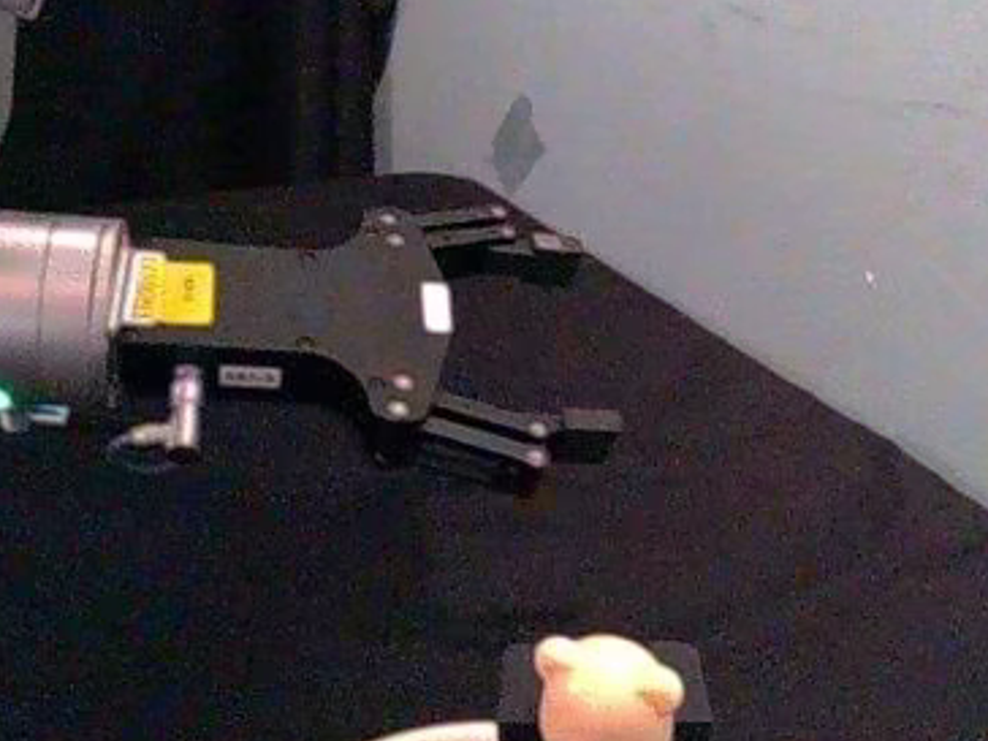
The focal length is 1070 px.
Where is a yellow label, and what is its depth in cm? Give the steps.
Position in the image: (172, 289)
Opposite edges: (134, 289), (215, 289)
Apparent span = 215 - 134 = 81 px
Real span ≈ 2.3 cm
Distance from the camera = focal length * real span / apparent span = 1070 * 2.3 / 81 = 30.4 cm
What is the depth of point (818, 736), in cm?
36.6
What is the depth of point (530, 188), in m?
0.795
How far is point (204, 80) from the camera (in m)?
0.913
